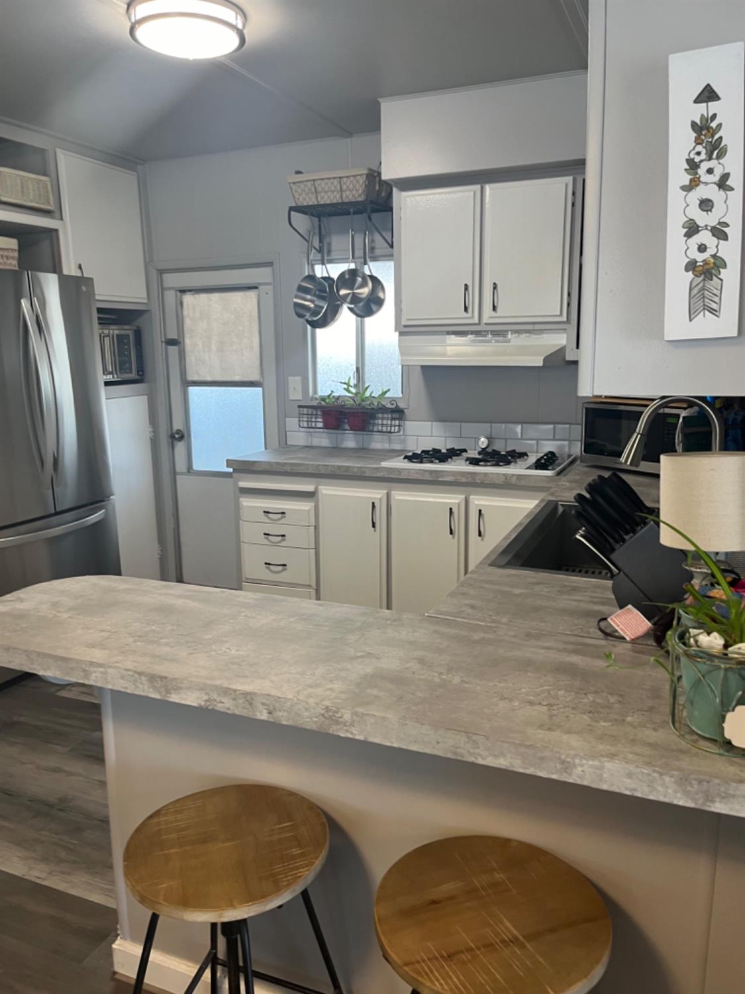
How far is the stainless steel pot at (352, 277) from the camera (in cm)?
366.0
